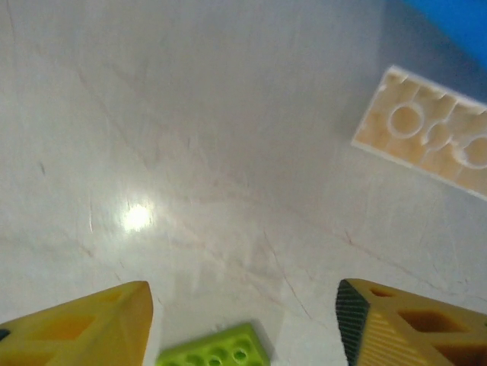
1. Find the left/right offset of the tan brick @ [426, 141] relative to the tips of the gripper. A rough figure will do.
7 cm to the right
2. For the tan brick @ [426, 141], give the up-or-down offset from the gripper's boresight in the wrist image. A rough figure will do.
4 cm up
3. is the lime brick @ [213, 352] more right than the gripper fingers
Nope
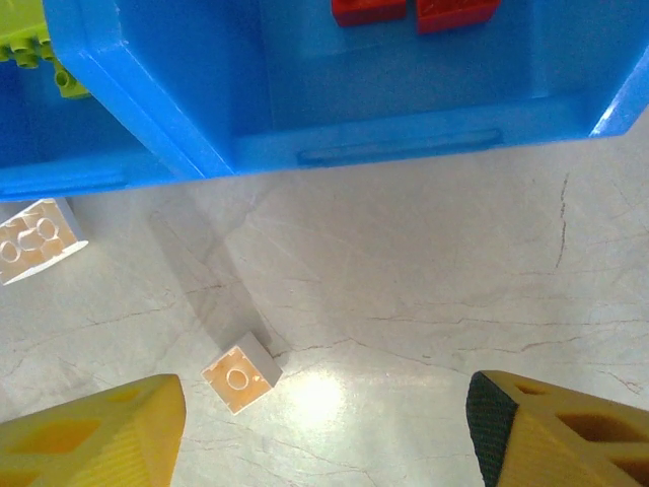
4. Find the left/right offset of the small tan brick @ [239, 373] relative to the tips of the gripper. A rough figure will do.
5 cm to the left
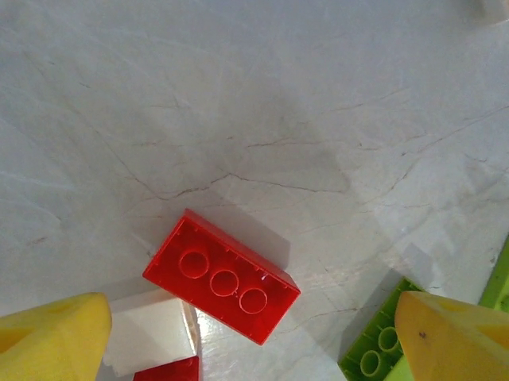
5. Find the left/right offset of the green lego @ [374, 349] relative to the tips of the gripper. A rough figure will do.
7 cm to the right
